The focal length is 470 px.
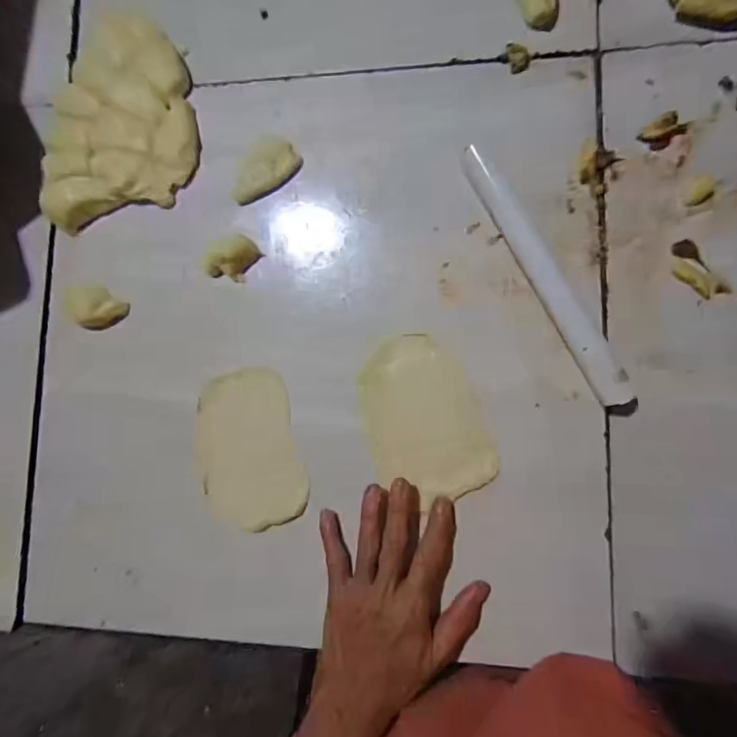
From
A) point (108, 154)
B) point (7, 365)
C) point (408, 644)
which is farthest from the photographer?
point (7, 365)

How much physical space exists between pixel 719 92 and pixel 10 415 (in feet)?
2.45

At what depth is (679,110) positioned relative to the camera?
0.36 metres

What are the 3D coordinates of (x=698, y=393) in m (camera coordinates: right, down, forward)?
(0.259, 0.019, 0.365)

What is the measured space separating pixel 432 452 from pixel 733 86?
38.2 cm

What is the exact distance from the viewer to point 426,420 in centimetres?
39.1

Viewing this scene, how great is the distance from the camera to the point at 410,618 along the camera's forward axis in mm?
354

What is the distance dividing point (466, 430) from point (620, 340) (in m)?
0.14

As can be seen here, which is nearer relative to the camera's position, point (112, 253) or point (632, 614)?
point (632, 614)

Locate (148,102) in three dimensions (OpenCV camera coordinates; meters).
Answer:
(-0.205, -0.249, 0.428)

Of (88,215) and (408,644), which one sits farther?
(88,215)

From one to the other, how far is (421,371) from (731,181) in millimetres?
287

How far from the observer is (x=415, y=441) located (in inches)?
15.37

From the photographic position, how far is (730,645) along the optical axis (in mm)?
340

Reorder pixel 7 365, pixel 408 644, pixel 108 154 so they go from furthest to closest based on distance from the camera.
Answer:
pixel 7 365, pixel 108 154, pixel 408 644

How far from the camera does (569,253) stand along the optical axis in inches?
15.09

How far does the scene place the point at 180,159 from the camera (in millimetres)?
435

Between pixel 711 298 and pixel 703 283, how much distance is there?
13 millimetres

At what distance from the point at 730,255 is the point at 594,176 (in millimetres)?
120

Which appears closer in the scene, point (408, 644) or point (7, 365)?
point (408, 644)

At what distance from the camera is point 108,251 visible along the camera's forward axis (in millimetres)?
442

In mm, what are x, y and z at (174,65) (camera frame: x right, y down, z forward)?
(-185, -290, 435)

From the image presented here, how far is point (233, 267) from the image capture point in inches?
16.62
